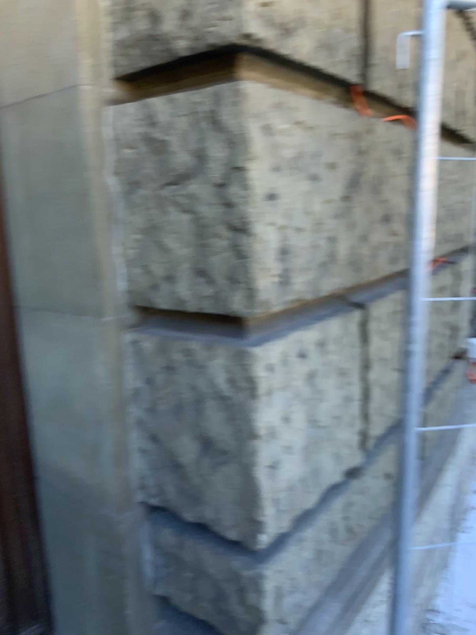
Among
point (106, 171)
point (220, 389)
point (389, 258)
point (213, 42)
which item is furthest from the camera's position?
point (389, 258)

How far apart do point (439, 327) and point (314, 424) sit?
1.40m

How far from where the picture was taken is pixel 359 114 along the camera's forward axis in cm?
141

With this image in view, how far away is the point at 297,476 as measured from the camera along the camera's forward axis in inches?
49.0

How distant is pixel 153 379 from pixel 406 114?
45.4 inches

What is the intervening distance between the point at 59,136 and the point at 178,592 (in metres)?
1.15

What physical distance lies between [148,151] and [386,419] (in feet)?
3.67

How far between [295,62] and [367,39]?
1.21 ft

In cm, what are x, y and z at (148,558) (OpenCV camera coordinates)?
(-24, 64, 141)

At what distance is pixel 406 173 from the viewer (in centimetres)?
168

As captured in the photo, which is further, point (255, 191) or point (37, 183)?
point (37, 183)

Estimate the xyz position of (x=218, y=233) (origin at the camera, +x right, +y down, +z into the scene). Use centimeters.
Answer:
(-4, -17, 107)

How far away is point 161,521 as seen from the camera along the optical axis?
4.55 feet

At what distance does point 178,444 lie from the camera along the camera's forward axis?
1263mm

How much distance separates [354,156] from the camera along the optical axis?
137cm

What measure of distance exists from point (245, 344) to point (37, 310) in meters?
0.63

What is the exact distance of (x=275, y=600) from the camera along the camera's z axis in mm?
1195

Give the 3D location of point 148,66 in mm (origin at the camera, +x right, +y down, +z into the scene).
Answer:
(-194, -533, 1146)

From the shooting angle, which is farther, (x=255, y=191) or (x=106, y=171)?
(x=106, y=171)

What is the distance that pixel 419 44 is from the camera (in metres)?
1.41

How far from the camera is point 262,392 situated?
1.11 metres

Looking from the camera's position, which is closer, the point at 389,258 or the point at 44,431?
the point at 44,431

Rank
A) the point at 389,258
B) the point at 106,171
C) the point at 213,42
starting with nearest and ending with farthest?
the point at 213,42 < the point at 106,171 < the point at 389,258
